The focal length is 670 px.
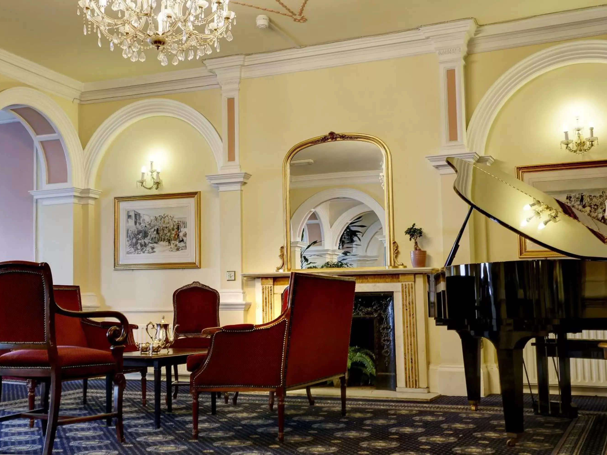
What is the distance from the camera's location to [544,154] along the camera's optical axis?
5832 mm

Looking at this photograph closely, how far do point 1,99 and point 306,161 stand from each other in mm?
3027

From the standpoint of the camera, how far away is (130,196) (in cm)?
728

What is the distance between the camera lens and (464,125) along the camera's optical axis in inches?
235

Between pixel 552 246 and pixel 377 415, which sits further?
pixel 377 415

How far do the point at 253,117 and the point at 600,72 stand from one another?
10.6 feet

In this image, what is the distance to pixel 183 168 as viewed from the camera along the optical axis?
712 cm

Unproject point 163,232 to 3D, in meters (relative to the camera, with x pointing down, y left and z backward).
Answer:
(0.06, 1.49, -7.11)

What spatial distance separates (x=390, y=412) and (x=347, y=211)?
6.81 ft

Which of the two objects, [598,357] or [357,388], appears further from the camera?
[357,388]

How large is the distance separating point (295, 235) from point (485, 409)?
2459mm

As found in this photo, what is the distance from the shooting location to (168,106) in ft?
23.6

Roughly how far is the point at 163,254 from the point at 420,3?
11.8 ft

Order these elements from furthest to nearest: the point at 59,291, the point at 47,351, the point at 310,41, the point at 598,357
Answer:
1. the point at 310,41
2. the point at 59,291
3. the point at 598,357
4. the point at 47,351

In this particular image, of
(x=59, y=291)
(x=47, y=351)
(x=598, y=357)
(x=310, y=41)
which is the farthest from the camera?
(x=310, y=41)

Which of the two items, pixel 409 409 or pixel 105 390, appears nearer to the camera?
pixel 409 409

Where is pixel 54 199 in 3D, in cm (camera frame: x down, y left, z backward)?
(-31, 275, -740)

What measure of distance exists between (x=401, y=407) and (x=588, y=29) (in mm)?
3552

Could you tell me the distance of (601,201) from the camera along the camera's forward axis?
5.63m

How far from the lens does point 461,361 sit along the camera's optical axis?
19.0 feet

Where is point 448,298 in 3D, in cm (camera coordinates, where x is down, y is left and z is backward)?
(41, -84, -387)

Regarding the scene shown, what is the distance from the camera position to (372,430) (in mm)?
4157

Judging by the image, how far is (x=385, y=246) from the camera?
20.3 feet
